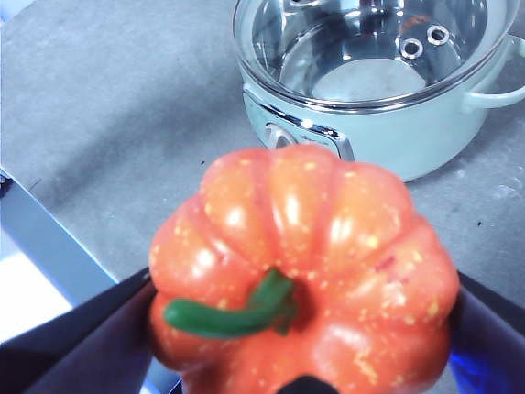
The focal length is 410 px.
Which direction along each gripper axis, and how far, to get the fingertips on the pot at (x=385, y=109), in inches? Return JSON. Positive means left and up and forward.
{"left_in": -2.5, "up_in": 0.7, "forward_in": 7.7}
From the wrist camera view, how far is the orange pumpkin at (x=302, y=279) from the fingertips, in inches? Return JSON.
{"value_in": 1.8}
